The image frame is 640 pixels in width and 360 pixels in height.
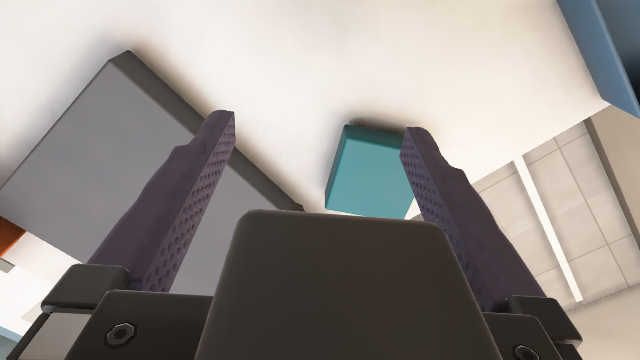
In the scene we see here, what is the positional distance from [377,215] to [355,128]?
0.07 meters

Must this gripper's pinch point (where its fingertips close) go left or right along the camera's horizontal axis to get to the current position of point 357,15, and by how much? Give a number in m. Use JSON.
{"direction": "right", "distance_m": 0.022}

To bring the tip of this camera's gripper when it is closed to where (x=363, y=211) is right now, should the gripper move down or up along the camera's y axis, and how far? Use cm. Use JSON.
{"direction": "down", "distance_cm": 4.5}

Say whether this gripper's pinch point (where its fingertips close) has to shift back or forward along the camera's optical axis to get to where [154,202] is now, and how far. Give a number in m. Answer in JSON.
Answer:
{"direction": "back", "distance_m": 0.068}

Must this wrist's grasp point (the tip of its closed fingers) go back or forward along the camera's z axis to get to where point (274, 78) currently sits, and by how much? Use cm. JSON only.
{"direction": "forward", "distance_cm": 5.1}

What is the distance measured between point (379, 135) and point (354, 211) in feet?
0.19

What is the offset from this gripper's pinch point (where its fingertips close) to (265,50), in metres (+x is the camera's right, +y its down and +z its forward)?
(-0.033, -0.057, 0.042)

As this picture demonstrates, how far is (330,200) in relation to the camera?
0.802ft

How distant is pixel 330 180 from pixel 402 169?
51 mm

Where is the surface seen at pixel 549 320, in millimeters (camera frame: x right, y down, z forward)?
(50, 31, 76)

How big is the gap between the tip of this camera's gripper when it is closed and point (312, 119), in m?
0.07

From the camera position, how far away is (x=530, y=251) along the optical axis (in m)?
1.48

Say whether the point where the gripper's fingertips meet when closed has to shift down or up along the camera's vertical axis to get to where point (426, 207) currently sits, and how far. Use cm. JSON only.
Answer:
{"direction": "down", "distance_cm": 3.2}

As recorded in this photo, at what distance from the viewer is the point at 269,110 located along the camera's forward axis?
0.23 m

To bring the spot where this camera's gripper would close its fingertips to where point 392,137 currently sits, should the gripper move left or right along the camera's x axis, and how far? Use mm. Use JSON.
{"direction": "right", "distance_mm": 49}

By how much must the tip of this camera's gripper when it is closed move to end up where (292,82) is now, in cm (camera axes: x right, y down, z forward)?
(-1.8, -4.0, 5.3)

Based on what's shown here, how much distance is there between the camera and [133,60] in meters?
0.20

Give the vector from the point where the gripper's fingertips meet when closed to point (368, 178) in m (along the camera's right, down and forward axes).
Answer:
(0.033, 0.021, 0.067)

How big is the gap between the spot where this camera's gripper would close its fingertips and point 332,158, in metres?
0.08

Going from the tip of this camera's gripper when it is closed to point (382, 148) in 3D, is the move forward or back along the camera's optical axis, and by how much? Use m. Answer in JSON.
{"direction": "forward", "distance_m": 0.054}
